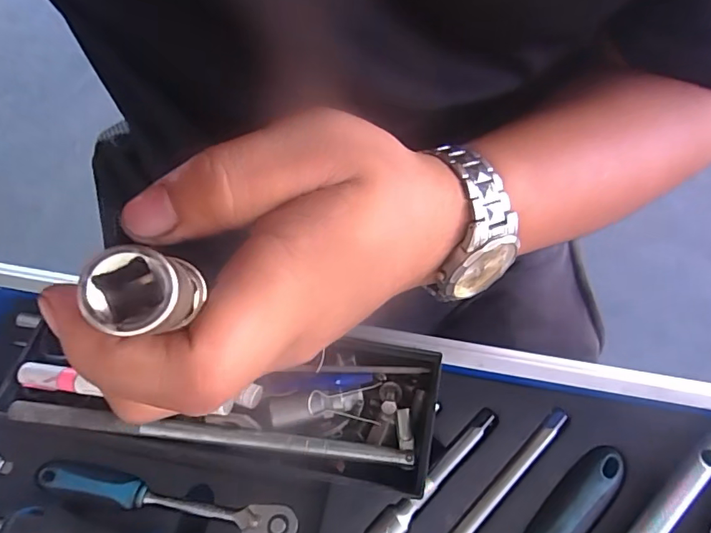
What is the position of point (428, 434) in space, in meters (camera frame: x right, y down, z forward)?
(0.048, 0.110, 0.310)

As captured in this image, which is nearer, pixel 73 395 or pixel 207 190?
pixel 207 190

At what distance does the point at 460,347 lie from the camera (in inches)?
13.73

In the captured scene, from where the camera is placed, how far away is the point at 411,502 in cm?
32.9

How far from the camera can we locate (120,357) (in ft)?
0.38

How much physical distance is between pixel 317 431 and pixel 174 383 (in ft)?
0.74

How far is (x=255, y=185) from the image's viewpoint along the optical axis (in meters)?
0.14

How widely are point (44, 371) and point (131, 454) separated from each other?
0.293 ft

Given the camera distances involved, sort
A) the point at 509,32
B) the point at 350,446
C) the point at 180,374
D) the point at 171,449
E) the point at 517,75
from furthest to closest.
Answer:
the point at 171,449 > the point at 350,446 > the point at 517,75 > the point at 509,32 > the point at 180,374

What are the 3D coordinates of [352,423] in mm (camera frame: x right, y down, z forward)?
(-1, 107, 331)

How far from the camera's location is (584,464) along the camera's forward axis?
1.071ft

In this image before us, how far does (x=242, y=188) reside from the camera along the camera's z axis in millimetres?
135

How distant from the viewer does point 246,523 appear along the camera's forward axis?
1.118 feet

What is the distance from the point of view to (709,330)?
3.991 ft

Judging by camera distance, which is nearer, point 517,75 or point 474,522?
point 517,75

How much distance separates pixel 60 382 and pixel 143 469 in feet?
0.30

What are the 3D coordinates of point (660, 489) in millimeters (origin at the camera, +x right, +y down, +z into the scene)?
(210, 154, 312)

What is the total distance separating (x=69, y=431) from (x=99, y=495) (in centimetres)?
5.9

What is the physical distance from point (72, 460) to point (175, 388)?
0.33 metres

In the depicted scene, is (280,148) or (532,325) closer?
(280,148)

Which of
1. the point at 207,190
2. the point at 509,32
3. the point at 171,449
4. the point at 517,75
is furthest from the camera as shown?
the point at 171,449

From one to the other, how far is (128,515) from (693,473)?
0.39 metres

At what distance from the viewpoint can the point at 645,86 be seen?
234 millimetres
